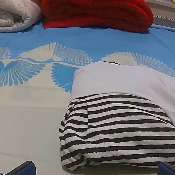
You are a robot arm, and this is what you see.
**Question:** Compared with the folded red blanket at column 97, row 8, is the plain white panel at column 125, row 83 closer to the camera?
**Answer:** Yes

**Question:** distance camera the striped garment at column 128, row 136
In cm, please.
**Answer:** Roughly 29.2cm

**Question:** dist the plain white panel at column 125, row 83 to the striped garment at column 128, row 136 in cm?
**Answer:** Roughly 13.2cm

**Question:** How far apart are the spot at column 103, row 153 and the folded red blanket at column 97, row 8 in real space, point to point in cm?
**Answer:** Roughly 78.9cm

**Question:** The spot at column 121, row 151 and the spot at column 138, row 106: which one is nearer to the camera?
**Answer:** The spot at column 121, row 151

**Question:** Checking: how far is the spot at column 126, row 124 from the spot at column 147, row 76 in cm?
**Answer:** Roughly 16.0cm

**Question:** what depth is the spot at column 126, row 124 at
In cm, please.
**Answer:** Roughly 30.7cm

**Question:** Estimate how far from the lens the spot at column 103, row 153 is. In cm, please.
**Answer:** Roughly 27.3cm

